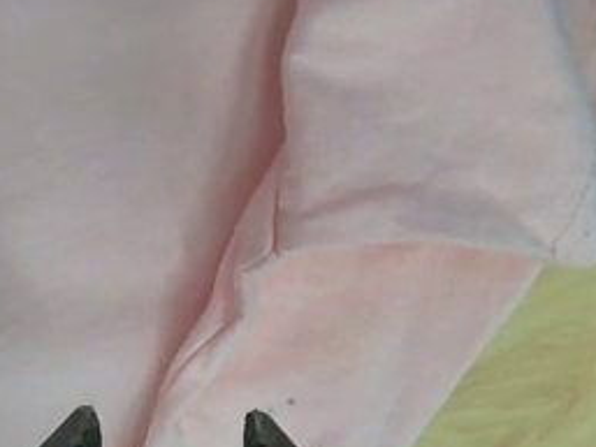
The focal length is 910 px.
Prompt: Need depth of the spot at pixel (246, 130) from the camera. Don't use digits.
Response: Twenty-two centimetres

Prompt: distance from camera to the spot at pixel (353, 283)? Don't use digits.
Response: Twenty-four centimetres

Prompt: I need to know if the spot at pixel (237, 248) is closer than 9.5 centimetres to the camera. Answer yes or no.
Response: No

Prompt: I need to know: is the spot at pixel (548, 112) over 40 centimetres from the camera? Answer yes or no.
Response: No

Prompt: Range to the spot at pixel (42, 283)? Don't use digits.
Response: Twenty centimetres

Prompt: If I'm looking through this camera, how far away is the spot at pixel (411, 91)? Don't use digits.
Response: Twenty-one centimetres

